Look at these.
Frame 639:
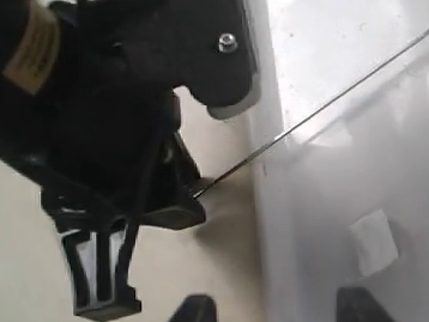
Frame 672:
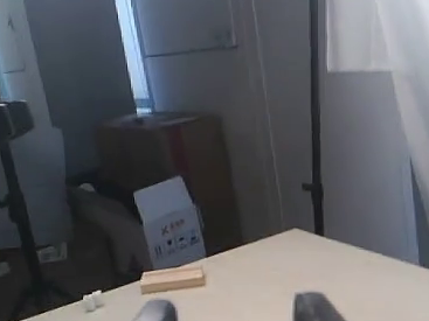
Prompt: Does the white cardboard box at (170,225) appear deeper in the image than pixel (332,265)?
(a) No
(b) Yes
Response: (b) Yes

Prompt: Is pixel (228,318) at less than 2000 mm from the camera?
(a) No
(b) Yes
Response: (b) Yes

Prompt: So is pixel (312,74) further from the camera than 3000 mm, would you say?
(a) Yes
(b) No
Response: (b) No

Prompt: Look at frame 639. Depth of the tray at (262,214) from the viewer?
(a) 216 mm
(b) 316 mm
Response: (b) 316 mm

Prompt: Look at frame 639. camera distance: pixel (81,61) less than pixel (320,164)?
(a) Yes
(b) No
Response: (a) Yes

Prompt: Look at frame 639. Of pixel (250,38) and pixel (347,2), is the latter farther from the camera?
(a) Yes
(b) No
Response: (a) Yes

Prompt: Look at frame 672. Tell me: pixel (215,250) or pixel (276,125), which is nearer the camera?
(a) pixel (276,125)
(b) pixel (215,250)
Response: (a) pixel (276,125)

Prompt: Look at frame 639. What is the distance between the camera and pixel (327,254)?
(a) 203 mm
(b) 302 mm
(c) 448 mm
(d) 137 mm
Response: (b) 302 mm

